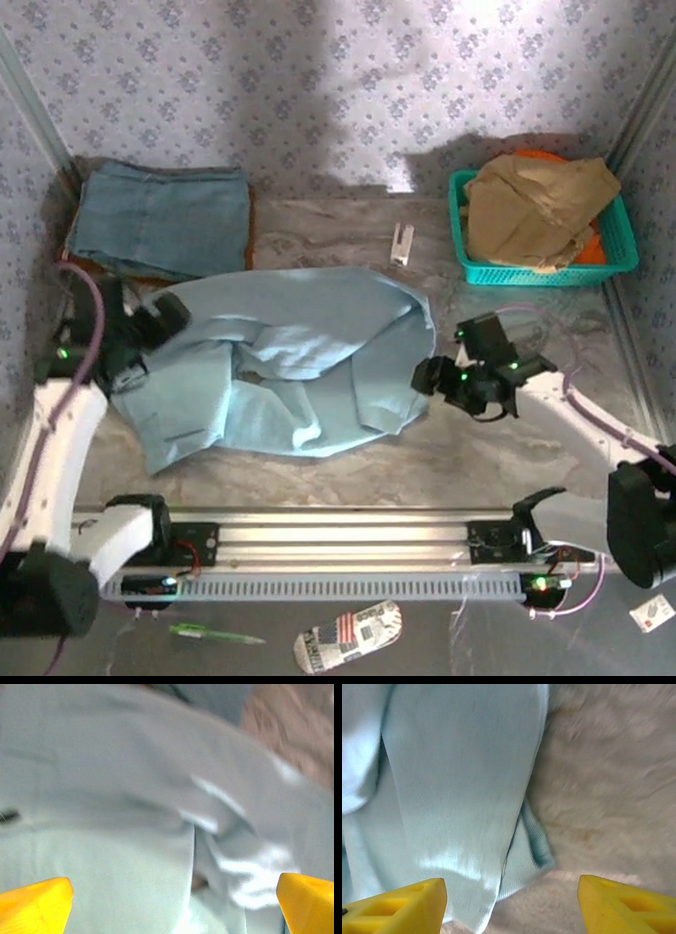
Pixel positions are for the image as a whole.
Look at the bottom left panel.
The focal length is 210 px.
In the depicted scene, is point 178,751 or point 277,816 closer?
point 178,751

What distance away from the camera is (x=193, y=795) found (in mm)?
316

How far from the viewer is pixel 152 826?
284mm

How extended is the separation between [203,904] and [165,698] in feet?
0.993

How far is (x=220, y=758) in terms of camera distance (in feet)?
1.133

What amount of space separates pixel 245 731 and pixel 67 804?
32.4cm

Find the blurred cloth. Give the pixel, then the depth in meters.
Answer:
[130,815], 0.274 meters

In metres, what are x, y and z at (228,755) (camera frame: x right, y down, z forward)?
(0.103, -0.093, 0.354)

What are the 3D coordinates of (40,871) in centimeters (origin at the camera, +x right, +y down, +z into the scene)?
(-14.4, 7.0, 22.6)

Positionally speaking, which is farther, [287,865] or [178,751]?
[287,865]

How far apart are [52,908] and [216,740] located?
0.998 feet

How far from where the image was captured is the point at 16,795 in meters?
0.227

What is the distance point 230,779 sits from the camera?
347 millimetres

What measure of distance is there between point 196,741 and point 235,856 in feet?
0.637

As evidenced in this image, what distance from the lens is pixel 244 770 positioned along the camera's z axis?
1.192 feet

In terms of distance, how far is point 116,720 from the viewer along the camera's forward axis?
0.284 metres

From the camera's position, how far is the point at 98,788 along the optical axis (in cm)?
26.3

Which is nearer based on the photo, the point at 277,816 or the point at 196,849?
the point at 196,849
